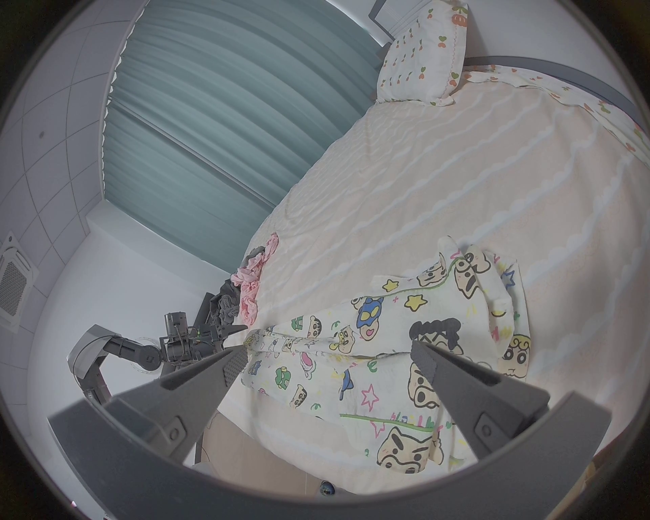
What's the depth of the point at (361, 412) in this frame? 0.145 m
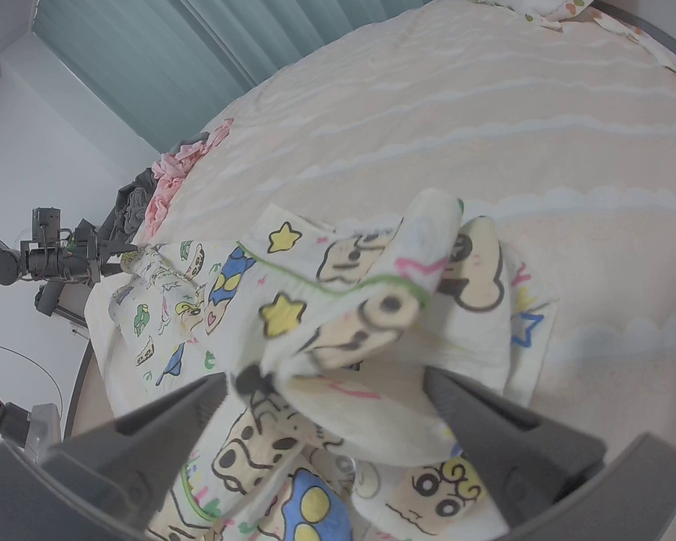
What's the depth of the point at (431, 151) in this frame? 0.160 m
